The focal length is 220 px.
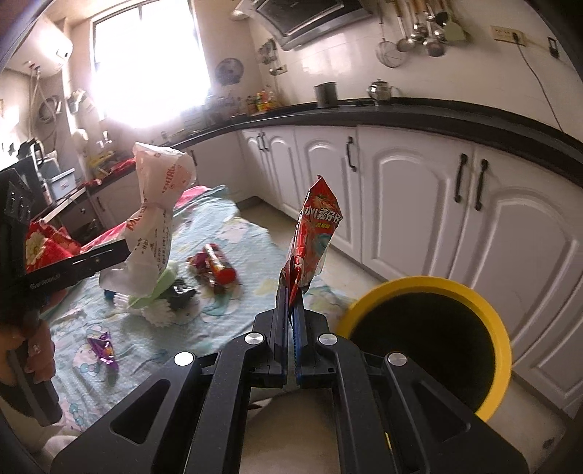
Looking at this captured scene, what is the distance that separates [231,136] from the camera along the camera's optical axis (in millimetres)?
1589

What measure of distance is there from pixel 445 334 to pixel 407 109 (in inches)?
24.47

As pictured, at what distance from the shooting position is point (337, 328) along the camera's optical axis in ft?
0.898

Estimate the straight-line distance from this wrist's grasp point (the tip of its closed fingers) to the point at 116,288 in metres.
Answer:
0.152

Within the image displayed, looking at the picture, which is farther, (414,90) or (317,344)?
(414,90)

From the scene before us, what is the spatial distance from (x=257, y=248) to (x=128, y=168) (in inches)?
59.49

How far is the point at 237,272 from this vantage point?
0.355 m

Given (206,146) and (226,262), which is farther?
(206,146)

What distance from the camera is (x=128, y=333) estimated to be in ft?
0.865

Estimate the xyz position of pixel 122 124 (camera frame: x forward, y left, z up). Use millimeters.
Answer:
(1477, 1592, 1099)

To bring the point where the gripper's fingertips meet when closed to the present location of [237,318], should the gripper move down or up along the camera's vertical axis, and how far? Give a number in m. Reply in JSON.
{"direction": "down", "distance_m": 0.067}

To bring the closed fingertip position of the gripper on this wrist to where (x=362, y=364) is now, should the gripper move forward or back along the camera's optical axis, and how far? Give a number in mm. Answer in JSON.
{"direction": "back", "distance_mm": 65}

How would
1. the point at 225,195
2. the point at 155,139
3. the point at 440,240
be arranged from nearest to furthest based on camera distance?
1. the point at 440,240
2. the point at 225,195
3. the point at 155,139

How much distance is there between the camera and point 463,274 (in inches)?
19.90

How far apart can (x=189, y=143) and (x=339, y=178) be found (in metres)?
1.220

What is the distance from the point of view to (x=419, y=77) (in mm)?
746

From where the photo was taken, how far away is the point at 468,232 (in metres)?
0.453

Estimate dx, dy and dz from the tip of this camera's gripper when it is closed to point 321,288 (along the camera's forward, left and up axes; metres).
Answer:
(0.179, -0.044, -0.032)

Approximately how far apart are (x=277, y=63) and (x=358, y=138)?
1.626 meters

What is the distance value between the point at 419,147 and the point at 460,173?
0.136 m

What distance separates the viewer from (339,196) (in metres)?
0.913

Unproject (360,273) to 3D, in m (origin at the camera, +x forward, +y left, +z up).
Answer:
(1.064, -0.349, -0.170)

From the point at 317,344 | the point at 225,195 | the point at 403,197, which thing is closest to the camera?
the point at 317,344

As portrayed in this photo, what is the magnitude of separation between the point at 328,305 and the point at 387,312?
12.6 centimetres

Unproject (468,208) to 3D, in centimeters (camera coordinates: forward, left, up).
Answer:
(43.0, -45.2, 7.7)

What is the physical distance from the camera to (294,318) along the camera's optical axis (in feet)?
0.313

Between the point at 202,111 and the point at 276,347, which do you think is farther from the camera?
the point at 202,111
